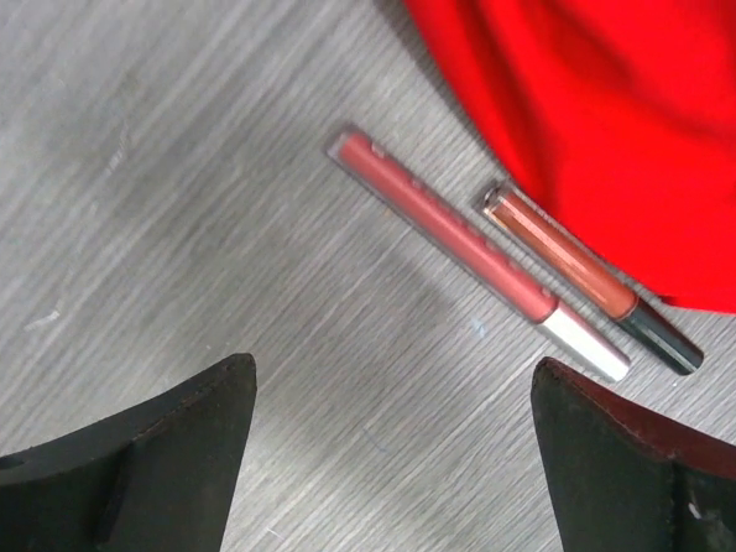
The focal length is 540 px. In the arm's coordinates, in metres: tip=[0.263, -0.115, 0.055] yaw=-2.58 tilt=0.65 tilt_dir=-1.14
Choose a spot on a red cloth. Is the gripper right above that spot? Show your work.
Red cloth: pixel (706, 126)
Going straight down, the gripper lands at: (379, 327)
Error right in the image: about 0.080 m
Error up in the image: about 0.065 m
Image right, in the arm's axes = (cos(yaw), sin(yaw)) = (cos(-2.58), sin(-2.58)) = (-0.846, -0.533)
Image up, in the arm's axes = (-sin(yaw), cos(yaw)) = (0.533, -0.846)
Move = error right * image right + error up * image up = 0.080 * (-0.846, -0.533) + 0.065 * (0.533, -0.846) = (-0.033, -0.098) m
Target = tip + move = (0.263, -0.115) + (-0.033, -0.098) = (0.230, -0.213) m
Distance to move = sqrt((-0.033)^2 + (-0.098)^2) = 0.103 m
Lined up (within 0.02 m)? 0.103 >= 0.02, so no
